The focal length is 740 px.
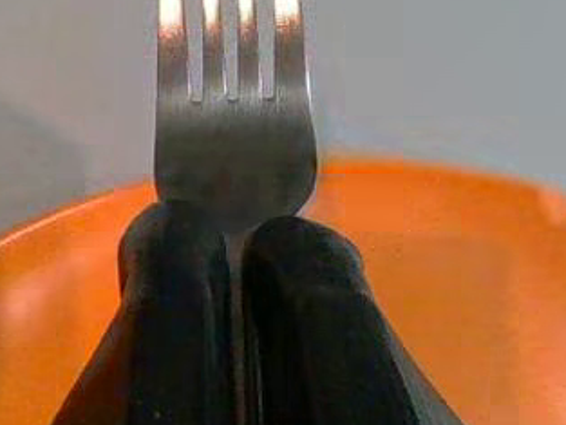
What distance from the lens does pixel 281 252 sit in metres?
0.089

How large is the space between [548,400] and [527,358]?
0.035 feet

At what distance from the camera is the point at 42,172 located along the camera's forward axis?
0.202 m

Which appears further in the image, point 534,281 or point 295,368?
point 534,281

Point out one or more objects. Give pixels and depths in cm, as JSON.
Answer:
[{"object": "metal fork", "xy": [235, 152], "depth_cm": 11.7}]

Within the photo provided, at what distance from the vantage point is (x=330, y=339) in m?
0.071

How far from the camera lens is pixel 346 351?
70 mm

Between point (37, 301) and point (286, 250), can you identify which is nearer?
point (286, 250)

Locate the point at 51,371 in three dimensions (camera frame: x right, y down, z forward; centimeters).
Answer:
(-5.0, 3.4, 15.4)

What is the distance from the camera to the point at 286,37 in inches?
4.92

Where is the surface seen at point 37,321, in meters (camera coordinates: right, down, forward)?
(-0.055, 0.024, 0.158)

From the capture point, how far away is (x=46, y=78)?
0.743ft

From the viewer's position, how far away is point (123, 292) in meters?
0.087

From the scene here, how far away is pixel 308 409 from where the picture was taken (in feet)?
0.217

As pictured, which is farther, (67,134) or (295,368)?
(67,134)

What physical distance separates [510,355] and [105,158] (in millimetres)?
120

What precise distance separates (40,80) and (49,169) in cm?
3.8

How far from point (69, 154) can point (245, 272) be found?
0.423ft
